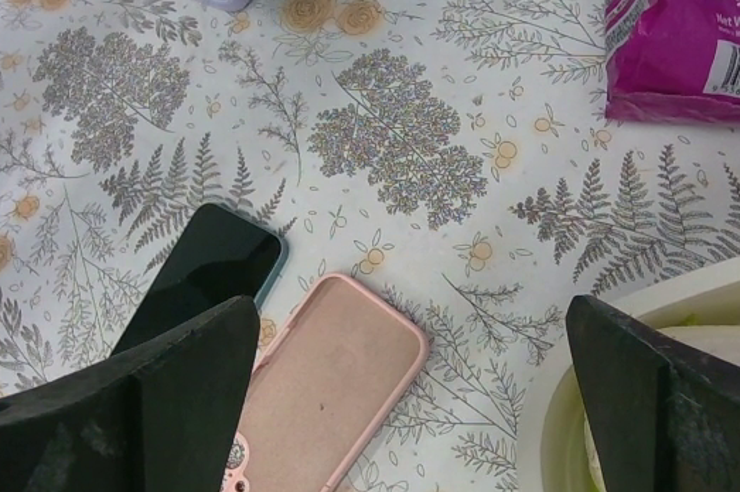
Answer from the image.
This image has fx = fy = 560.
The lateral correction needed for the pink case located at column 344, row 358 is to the left.
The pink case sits 30.2 centimetres from the camera.
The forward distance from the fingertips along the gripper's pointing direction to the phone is 12.7 centimetres.
